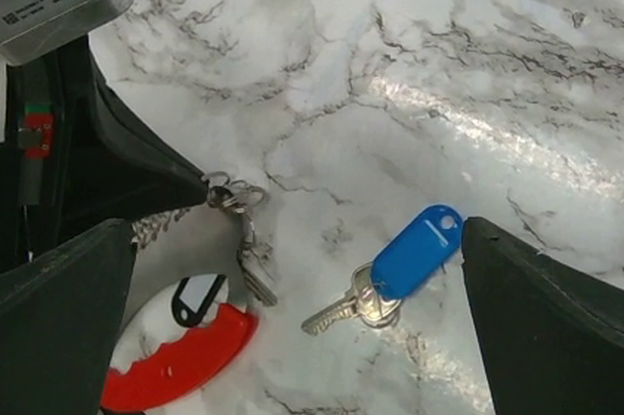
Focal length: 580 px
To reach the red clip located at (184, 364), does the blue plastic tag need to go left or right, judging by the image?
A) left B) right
A
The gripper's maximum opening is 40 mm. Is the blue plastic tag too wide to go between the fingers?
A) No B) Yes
A
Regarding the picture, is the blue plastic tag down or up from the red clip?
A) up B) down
A
